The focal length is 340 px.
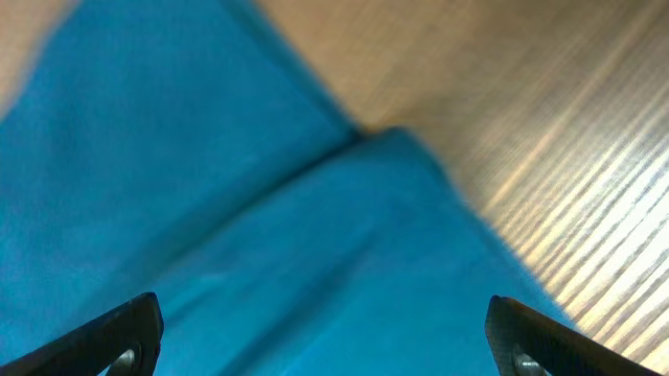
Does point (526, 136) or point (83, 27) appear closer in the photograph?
point (526, 136)

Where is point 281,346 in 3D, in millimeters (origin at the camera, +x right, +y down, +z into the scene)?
(-31, 100, 212)

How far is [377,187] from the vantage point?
0.191 meters

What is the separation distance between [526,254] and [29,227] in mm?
335

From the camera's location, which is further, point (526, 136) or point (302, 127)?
point (302, 127)

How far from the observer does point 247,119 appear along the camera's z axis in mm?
205

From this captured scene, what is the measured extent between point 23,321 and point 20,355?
0.094 feet

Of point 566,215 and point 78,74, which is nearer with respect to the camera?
point 566,215

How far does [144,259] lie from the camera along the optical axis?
229 mm

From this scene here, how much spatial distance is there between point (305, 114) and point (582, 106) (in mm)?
142

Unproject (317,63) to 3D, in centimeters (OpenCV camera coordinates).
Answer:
(-0.8, -7.1, 19.3)

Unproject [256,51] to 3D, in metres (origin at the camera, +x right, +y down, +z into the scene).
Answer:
(-0.044, -0.080, 0.200)

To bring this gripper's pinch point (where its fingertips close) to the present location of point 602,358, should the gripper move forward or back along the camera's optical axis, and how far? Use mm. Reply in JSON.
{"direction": "back", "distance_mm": 35}

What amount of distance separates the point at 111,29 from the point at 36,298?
206 millimetres

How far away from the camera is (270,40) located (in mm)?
198

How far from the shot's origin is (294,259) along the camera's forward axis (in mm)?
205

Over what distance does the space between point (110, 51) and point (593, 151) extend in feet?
0.954

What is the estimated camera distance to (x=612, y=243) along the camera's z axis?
168 millimetres

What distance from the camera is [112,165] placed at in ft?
0.751

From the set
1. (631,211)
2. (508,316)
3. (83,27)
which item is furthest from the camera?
(83,27)

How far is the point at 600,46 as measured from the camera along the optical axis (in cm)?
16.2

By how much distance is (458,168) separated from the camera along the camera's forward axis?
18.1 cm

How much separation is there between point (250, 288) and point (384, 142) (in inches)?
4.82

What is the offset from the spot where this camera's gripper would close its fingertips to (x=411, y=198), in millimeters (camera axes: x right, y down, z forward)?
(44, -28, 93)

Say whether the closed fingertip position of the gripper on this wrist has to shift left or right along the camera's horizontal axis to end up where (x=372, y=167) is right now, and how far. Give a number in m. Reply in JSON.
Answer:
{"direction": "right", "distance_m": 0.023}

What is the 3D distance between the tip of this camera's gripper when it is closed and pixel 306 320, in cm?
12.2

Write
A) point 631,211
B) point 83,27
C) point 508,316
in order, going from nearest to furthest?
1. point 508,316
2. point 631,211
3. point 83,27
